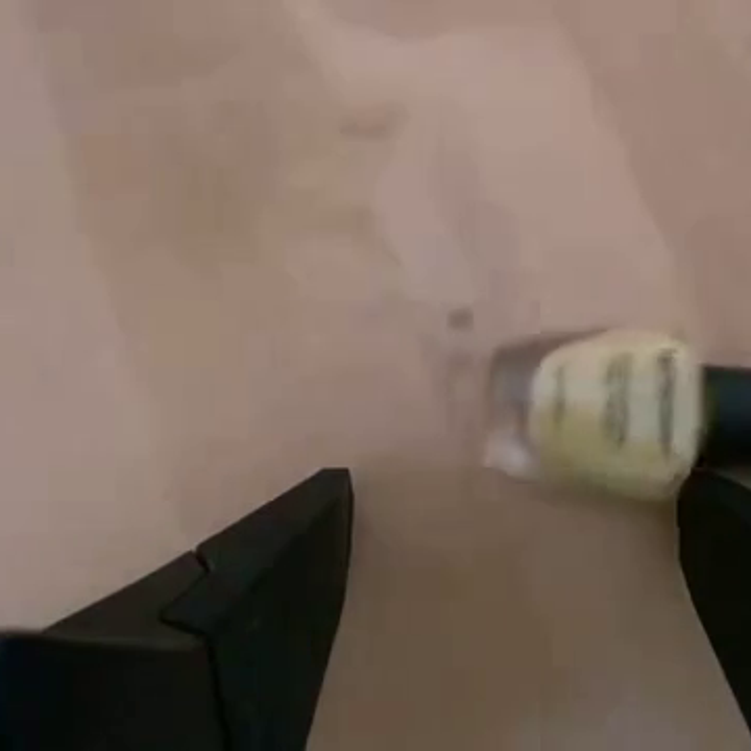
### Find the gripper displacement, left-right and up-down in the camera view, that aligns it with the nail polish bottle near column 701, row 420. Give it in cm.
2.7 cm to the right, then 1.5 cm up

